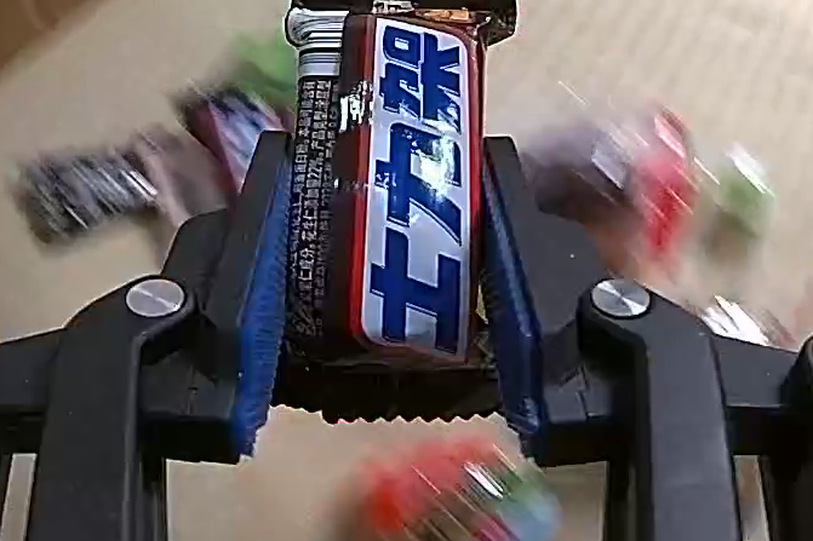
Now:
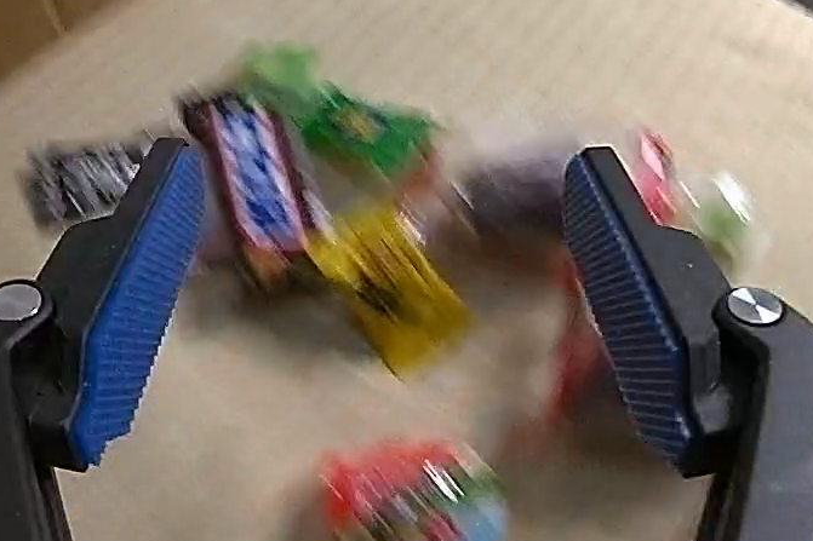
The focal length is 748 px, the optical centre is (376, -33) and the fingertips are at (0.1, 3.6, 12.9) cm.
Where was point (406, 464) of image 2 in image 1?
[447, 464]
